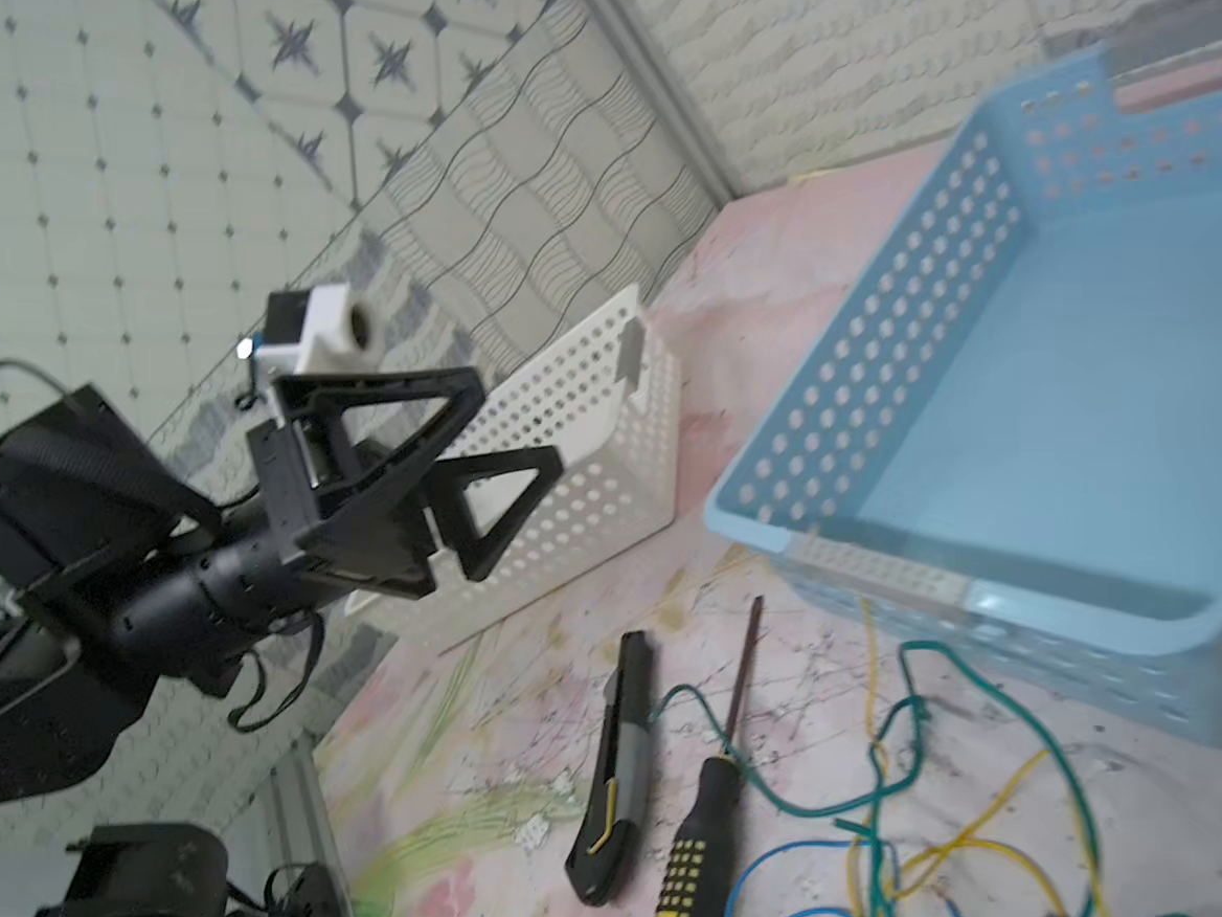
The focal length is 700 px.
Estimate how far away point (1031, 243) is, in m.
0.420
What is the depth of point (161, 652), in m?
0.316
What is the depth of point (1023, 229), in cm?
42.2
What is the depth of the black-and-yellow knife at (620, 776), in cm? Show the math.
True size ~ 13.8 cm
Edge pixels: (589, 904), (652, 649)
Size in pixels = sqrt((652 - 589)**2 + (904 - 649)**2) = 263 px
Depth = focal length * true size / size in pixels = 700 * 13.8 / 263 = 36.7 cm
